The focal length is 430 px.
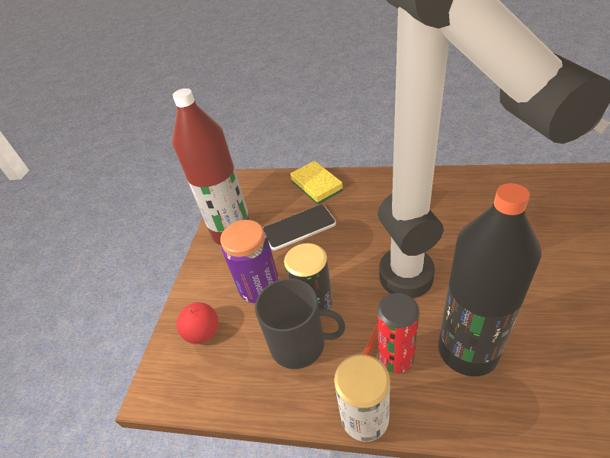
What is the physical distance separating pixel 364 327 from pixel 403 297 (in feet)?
0.489

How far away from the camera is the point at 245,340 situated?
0.702 m

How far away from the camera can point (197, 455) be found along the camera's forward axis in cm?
118.8

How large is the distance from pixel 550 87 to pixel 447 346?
36.0cm

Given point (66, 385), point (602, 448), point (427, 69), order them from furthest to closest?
point (66, 385), point (602, 448), point (427, 69)

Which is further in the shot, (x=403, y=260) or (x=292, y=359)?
(x=403, y=260)

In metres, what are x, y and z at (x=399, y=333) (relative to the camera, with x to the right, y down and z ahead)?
(0.122, 0.135, 0.547)

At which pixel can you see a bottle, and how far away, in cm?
(488,283), 46.3 cm

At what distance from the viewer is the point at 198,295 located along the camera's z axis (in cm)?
78.0

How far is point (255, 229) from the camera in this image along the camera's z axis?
0.680m

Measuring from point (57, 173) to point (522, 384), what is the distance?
240.6 cm

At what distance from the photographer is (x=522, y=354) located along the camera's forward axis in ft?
2.052

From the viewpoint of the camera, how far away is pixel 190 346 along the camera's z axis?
2.324 feet

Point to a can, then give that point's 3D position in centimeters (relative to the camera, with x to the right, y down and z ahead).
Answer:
[397, 331], at (11.8, 13.1, 54.4)

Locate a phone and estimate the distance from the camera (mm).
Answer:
(299, 227), 859 mm

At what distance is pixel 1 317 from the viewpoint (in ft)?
5.360

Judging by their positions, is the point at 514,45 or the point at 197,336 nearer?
the point at 514,45

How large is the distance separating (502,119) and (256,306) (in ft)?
6.352

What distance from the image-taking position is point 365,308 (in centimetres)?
71.6

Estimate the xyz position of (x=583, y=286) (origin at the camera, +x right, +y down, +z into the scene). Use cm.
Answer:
(45.2, 9.3, 69.0)
